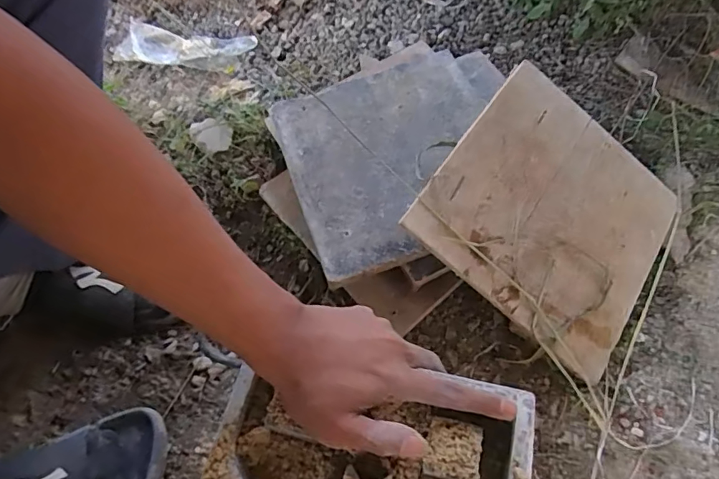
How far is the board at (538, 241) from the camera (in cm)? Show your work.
Edges: (455, 145), (635, 306)
Actual size ≈ 25.3 cm
Apparent size = √((635 - 455)² + (306 - 145)²) = 241 px
Focal length ≈ 490 px
Depth = focal length × actual size / apparent size = 490 × 25.3 / 241 = 51.4 cm
